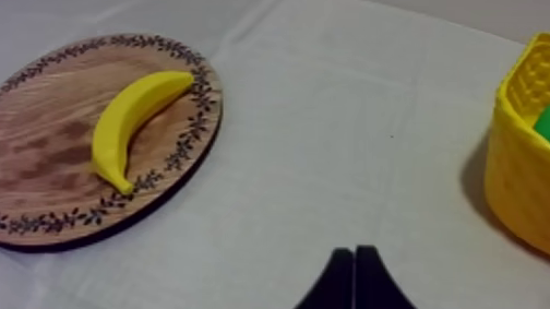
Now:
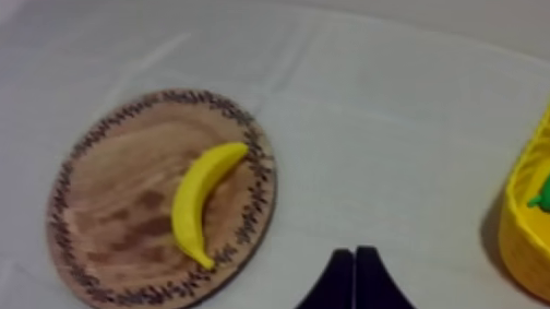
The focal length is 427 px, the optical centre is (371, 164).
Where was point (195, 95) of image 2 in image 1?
[145, 39]
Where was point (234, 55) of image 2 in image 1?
[191, 13]
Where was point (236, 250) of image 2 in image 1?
[162, 176]
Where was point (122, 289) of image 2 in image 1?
[18, 216]
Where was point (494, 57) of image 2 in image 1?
[464, 34]
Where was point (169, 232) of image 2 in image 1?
[89, 159]
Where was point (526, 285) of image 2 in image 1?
[523, 232]
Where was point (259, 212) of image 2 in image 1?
[196, 139]
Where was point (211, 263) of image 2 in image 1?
[129, 187]
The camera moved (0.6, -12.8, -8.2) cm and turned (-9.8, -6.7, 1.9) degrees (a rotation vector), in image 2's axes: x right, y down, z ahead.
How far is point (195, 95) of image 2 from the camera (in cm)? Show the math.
Same point in image 1: (145, 39)
Lens distortion: too large to triangulate
Depth ≈ 52.4 cm
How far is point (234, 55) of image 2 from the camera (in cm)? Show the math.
Same point in image 1: (191, 13)
Lens distortion: too large to triangulate
Depth ≈ 58.3 cm
